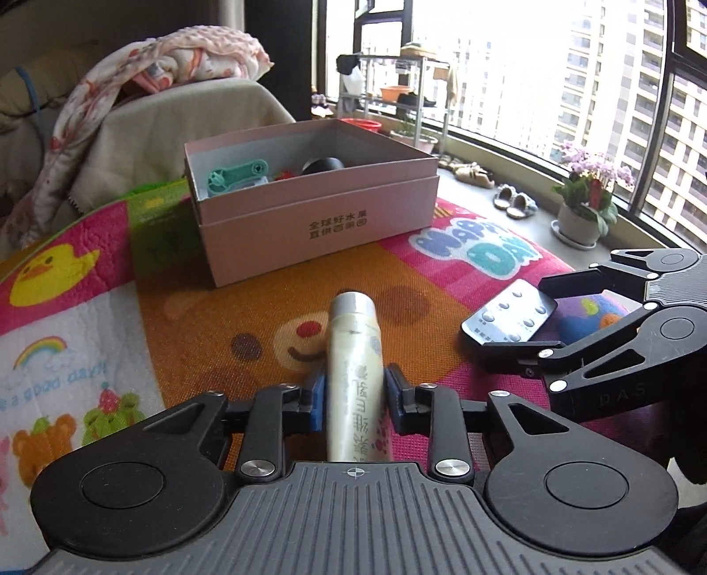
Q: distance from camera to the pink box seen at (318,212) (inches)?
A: 9.0 inches
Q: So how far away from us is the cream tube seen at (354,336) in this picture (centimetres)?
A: 14.2 centimetres
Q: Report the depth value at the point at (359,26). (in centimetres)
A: 239.9 centimetres
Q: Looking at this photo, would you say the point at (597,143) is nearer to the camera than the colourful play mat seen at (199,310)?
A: No
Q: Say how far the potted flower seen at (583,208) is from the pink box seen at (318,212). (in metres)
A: 1.556 metres
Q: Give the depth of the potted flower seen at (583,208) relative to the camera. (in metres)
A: 1.258 metres
